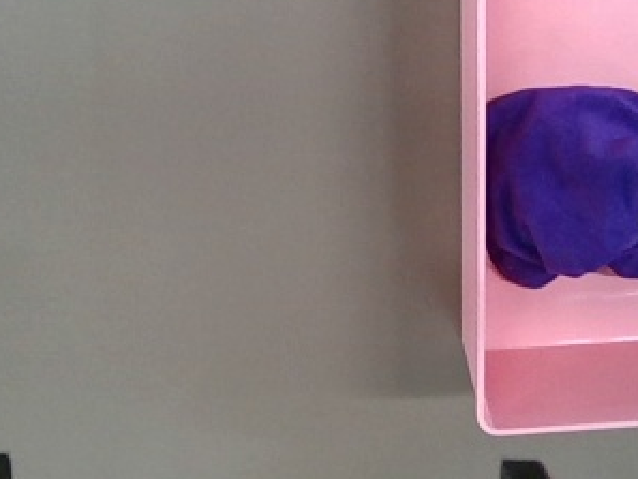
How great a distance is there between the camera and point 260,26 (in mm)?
549

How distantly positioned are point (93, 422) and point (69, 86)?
25.9 centimetres

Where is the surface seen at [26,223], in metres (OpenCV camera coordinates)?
(-0.208, -0.012, 0.591)

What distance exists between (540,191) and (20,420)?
422mm

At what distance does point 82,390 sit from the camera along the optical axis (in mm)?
636

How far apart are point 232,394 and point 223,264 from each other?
106mm

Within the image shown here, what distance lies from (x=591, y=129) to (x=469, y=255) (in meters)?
0.114

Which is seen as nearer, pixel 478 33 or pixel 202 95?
pixel 478 33

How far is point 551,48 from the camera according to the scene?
558 mm

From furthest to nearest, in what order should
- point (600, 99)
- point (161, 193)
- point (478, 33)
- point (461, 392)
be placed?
1. point (461, 392)
2. point (161, 193)
3. point (600, 99)
4. point (478, 33)

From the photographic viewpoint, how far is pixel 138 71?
55.7cm

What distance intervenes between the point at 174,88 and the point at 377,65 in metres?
0.140

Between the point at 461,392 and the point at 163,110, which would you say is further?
the point at 461,392

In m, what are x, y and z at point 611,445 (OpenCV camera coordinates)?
(0.230, 0.161, 0.662)

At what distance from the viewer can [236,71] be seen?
559mm

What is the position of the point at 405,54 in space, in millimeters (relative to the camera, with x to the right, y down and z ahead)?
(59, -127, 558)

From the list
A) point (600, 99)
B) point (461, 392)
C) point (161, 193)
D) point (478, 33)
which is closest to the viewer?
point (478, 33)

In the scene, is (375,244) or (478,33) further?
(375,244)

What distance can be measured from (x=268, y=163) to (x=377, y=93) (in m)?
0.091

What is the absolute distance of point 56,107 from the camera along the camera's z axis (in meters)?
0.564

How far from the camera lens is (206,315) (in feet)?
2.027

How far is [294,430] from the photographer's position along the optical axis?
651 mm

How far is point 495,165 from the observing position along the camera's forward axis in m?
0.560
